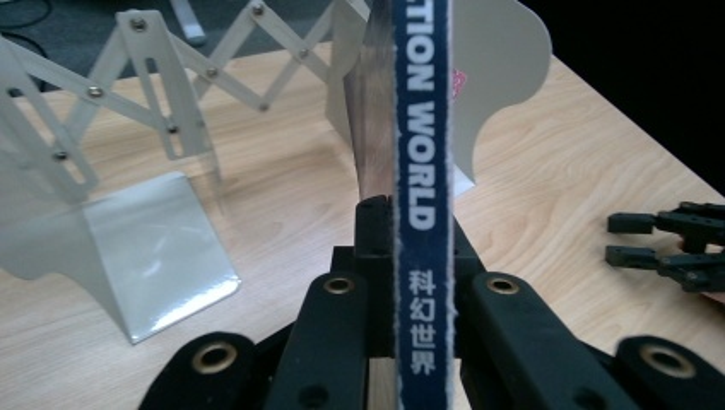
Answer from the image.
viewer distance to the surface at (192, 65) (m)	0.27
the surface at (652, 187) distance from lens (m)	0.45
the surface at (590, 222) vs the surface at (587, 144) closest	surface at (590, 222)
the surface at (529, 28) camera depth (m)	0.28
